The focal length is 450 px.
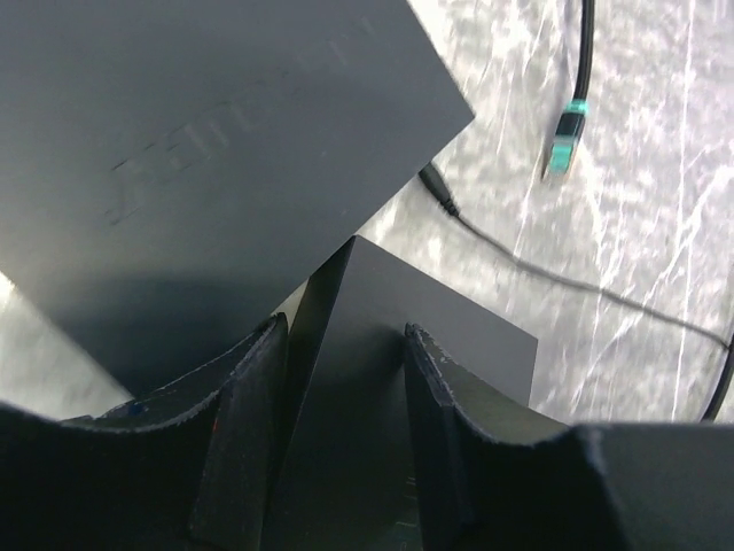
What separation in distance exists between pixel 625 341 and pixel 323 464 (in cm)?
23.0

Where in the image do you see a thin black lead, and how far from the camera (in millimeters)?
(518, 263), 227 millimeters

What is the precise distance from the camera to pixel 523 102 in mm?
239

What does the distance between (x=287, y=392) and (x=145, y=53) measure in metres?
0.101

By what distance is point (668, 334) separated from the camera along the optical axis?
305mm

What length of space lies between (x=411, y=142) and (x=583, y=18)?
0.555ft

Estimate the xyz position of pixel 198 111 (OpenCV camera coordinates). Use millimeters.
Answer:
(-46, -46, 123)

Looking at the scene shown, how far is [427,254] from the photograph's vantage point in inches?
7.68

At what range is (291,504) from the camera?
11.8 centimetres

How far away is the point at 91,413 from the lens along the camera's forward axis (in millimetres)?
125

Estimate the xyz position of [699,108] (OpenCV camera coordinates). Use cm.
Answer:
(27.2, -13.8, 36.2)

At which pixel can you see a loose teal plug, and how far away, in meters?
(562, 142), 0.236 meters

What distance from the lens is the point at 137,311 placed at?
0.112 meters

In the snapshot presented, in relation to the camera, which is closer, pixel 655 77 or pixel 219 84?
pixel 219 84

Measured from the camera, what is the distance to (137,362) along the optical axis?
0.111 metres

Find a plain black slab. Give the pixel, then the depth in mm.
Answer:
(390, 367), 144 mm

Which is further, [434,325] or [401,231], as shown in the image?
[401,231]

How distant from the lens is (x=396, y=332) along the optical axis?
0.149 metres

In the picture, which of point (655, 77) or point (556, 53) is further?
point (655, 77)

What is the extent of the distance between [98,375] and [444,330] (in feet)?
0.365
